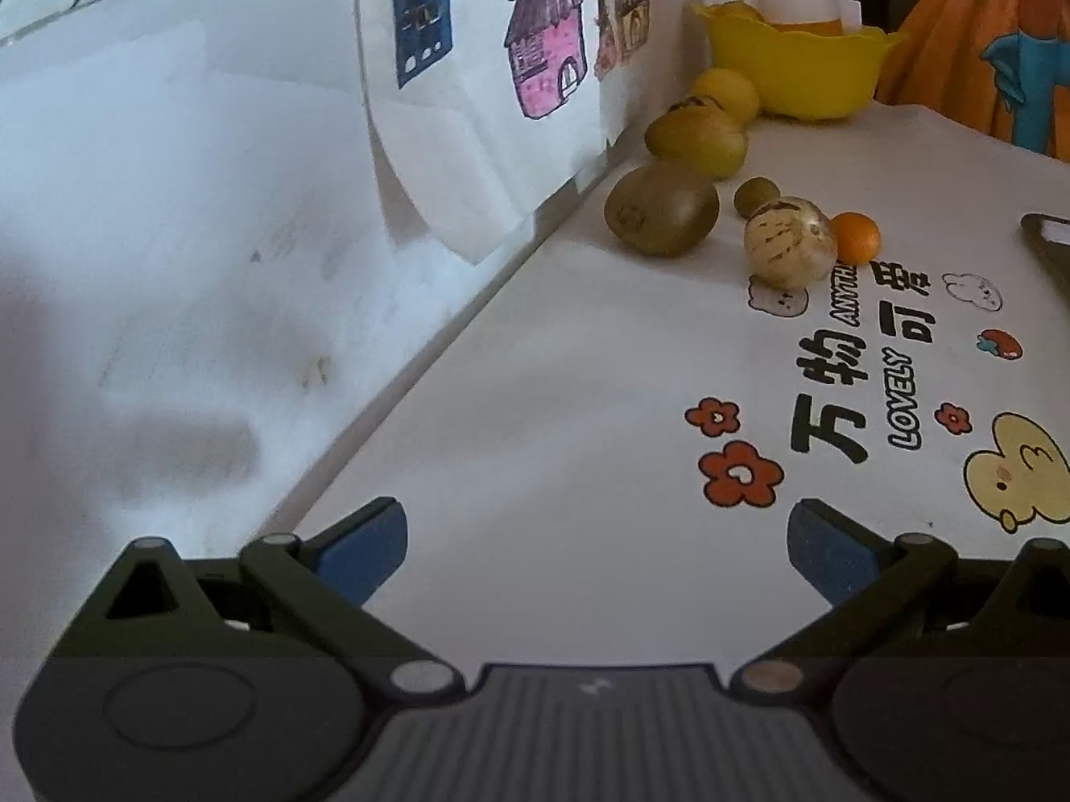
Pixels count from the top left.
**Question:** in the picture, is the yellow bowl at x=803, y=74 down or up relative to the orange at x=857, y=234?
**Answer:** Up.

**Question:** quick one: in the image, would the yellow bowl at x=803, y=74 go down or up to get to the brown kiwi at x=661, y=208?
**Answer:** Down.

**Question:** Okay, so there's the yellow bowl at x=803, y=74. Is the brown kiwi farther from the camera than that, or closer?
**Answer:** Closer.

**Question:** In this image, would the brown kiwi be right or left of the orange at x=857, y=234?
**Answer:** Left.

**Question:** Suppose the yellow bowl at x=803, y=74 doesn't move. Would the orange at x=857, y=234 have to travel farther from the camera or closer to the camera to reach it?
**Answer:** Farther.

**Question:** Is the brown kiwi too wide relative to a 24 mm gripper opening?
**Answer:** Yes.

